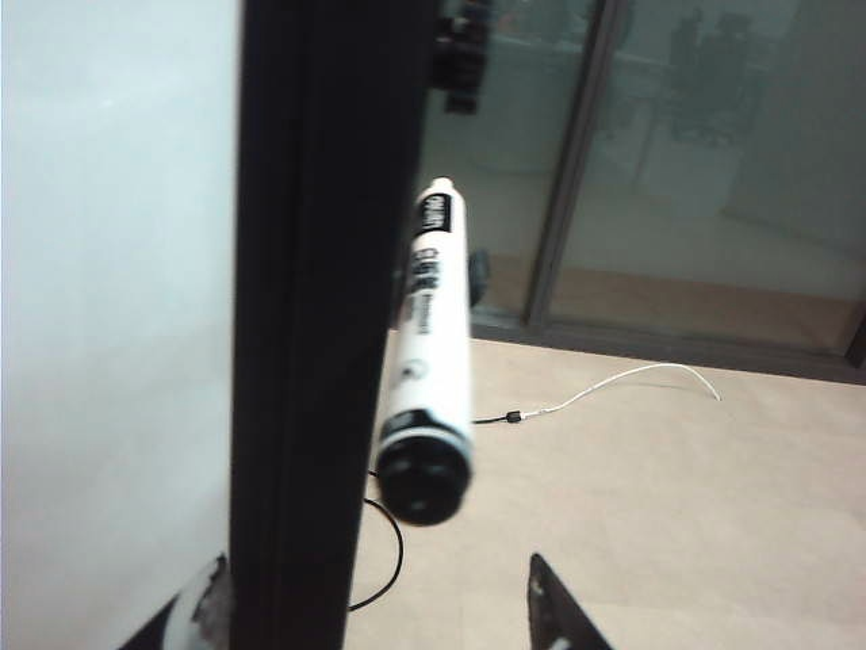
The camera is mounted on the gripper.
Counting only the direction the gripper points, the pen at pixel (433, 366) is ahead of the jaw tips by 0.020 meters.
The sideways and vertical offset from the gripper's axis to the pen at pixel (433, 366) is 0.007 meters right and 0.023 meters up.
